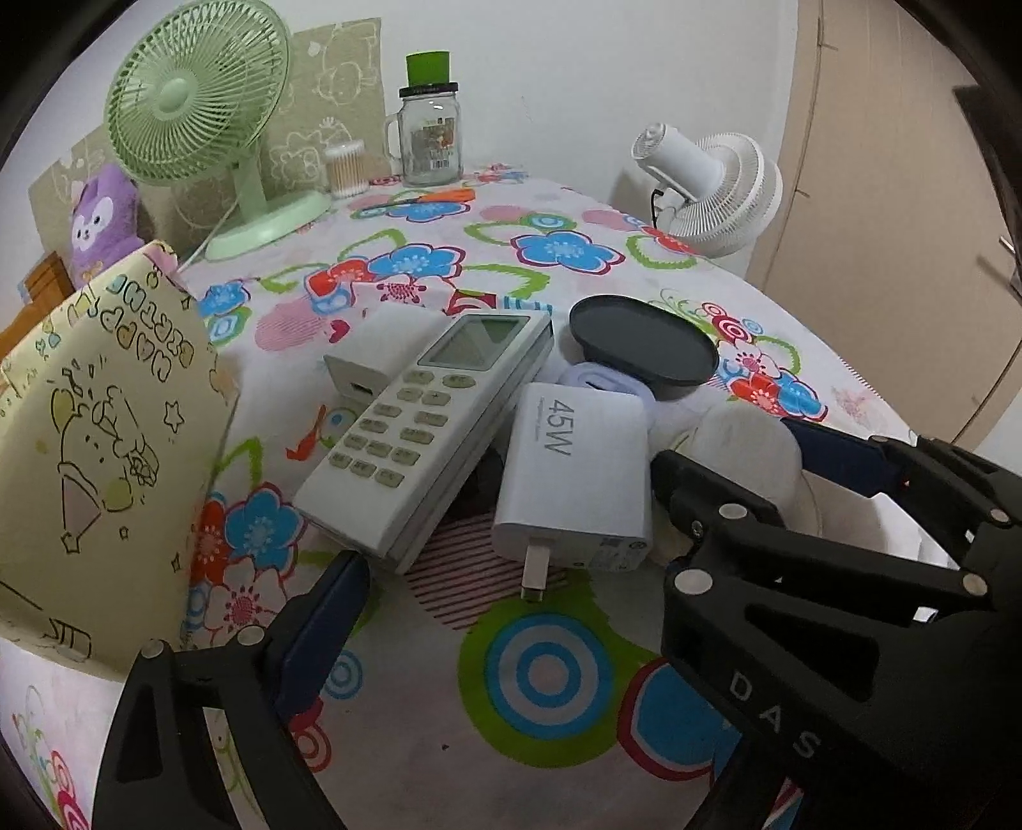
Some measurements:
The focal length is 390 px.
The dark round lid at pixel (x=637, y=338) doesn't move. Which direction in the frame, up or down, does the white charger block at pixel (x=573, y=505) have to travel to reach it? up
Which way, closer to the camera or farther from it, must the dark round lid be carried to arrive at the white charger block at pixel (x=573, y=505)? closer
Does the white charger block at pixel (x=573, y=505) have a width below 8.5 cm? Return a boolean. true
